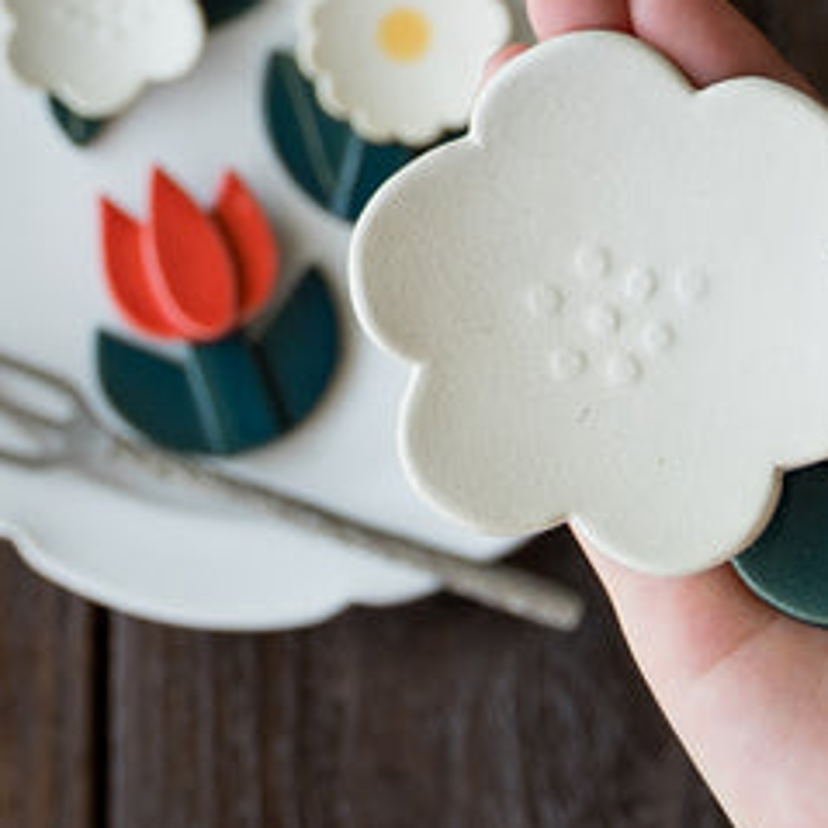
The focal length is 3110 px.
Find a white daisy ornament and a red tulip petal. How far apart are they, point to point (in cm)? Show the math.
White daisy ornament: pixel (621, 306), depth ≈ 51.3 cm
Red tulip petal: pixel (188, 265), depth ≈ 61.8 cm
Difference across the image ≈ 8.7 cm
Depth difference = 61.8 − 51.3 = 10.5 cm
Total distance = √(difference across the image² + depth difference²) = √(8.7² + 10.5²) = 13.6 cm
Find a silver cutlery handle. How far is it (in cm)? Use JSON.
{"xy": [379, 542], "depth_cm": 61.5}
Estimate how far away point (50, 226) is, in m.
0.628
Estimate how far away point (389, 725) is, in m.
0.638
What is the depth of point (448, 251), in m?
0.515
